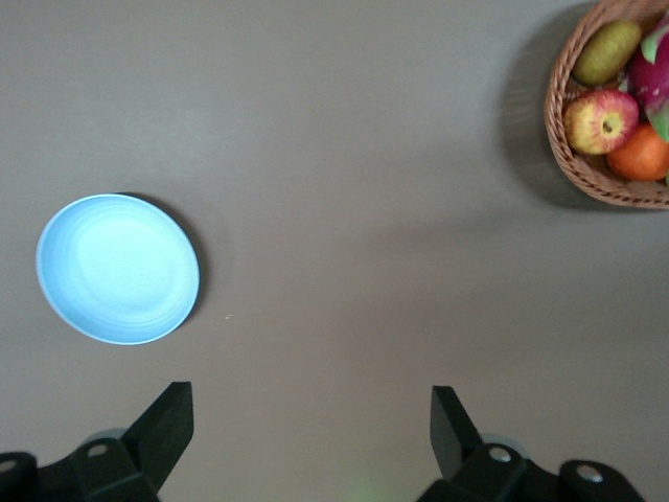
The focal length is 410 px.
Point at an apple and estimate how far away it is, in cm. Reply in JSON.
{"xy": [602, 119], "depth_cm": 44.0}
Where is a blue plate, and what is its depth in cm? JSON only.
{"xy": [119, 271], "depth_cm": 52.6}
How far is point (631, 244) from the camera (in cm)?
55.5
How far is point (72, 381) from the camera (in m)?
0.57
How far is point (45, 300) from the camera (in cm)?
53.6
